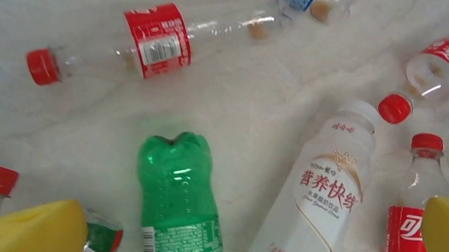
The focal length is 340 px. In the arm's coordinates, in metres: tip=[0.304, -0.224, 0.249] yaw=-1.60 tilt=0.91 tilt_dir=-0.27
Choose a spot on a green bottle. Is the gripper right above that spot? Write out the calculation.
Green bottle: pixel (178, 213)
Spot straight below the gripper: (183, 230)
Gap right in the picture ≈ -0.005 m
Gap up in the picture ≈ 0.012 m
Picture right, in the arm's axes = (cos(yaw), sin(yaw)) = (cos(-1.60), sin(-1.60)) = (-0.029, -1.000)
Picture up, in the arm's axes = (-sin(yaw), cos(yaw)) = (1.000, -0.029)
Move = gap right · picture right + gap up · picture up = -0.005 · (-0.029, -1.000) + 0.012 · (1.000, -0.029) = (0.012, 0.005) m
New position = tip + move = (0.304, -0.224) + (0.012, 0.005) = (0.316, -0.219) m
Distance to move = √(0.012² + 0.005²) = 0.013 m
Lined up (within 0.02 m)? 0.013 < 0.02, so yes
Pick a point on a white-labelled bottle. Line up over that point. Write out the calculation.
White-labelled bottle: pixel (315, 208)
Spot straight below the gripper: (183, 230)
Gap right in the picture ≈ 0.102 m
Gap up in the picture ≈ 0.016 m
Picture right, in the arm's axes = (cos(yaw), sin(yaw)) = (cos(-1.60), sin(-1.60)) = (-0.029, -1.000)
Picture up, in the arm's axes = (-sin(yaw), cos(yaw)) = (1.000, -0.029)
Move = gap right · picture right + gap up · picture up = 0.102 · (-0.029, -1.000) + 0.016 · (1.000, -0.029) = (0.013, -0.102) m
New position = tip + move = (0.304, -0.224) + (0.013, -0.102) = (0.317, -0.326) m
Distance to move = √(0.013² + (-0.102)²) = 0.103 m
Lined up before moving (within 0.02 m)? 0.103 ≥ 0.02, so no
